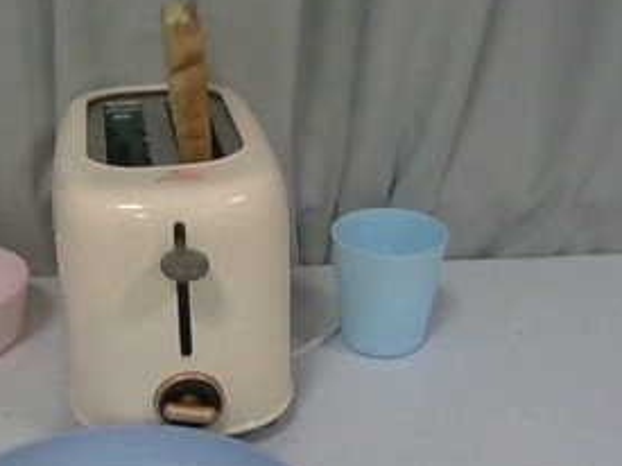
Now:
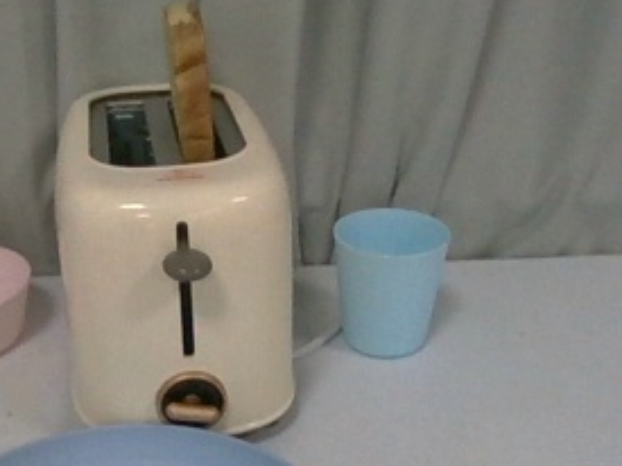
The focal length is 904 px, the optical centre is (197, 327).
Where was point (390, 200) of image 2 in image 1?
[388, 199]
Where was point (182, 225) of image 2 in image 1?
[179, 225]
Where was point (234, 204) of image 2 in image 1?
[231, 204]
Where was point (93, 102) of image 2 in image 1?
[91, 103]
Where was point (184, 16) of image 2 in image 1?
[181, 17]
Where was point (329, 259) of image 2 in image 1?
[327, 258]
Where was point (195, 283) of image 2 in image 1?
[193, 284]
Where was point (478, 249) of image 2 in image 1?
[476, 249]
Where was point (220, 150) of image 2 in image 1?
[217, 150]
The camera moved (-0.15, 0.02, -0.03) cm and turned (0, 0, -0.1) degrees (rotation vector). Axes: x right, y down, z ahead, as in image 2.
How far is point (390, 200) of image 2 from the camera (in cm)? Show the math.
Match in image 1: (388, 199)
Lens distortion: small
Corrected for the turn = (388, 199) rotated by (0, 0, 0.1) degrees = (388, 199)
Disparity in x = 388 - 390 = -2 px, too small to triangulate
Depth by eye ≈ 69.7 cm
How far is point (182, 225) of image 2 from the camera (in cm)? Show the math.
Match in image 1: (179, 225)
Lens distortion: small
Corrected for the turn = (179, 225) rotated by (0, 0, 0.1) degrees = (179, 225)
Disparity in x = 179 - 182 = -3 px, too small to triangulate
Depth by eye ≈ 45.8 cm
